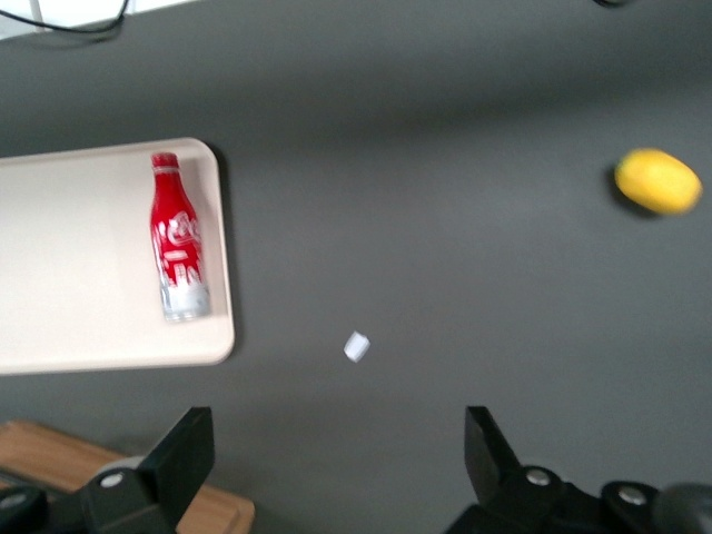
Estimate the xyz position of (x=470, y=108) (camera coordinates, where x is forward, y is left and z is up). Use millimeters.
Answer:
(485, -124, 181)

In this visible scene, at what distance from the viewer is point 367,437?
511mm

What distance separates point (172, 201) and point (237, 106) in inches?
5.38

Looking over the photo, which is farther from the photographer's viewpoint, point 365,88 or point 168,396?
point 168,396

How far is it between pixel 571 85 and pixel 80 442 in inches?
28.71

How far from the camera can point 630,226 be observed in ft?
1.570

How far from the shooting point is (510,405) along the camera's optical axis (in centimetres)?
49.7

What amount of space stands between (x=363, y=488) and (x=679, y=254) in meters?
0.455

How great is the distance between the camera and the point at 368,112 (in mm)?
494

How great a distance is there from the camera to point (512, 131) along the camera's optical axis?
483mm

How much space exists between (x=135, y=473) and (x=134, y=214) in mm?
486

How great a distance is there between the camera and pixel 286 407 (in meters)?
0.517

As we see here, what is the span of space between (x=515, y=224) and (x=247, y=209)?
1.026 ft

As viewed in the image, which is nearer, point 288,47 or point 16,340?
point 288,47

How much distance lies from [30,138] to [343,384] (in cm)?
48.9

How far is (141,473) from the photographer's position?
0.344 ft

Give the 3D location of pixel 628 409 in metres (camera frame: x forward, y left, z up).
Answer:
(0.488, -0.307, -0.164)

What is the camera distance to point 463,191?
490 mm

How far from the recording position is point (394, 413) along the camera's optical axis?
0.508m

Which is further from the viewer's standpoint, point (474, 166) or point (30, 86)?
point (30, 86)

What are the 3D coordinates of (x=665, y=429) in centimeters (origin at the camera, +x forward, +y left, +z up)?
(48.6, -34.9, -18.6)
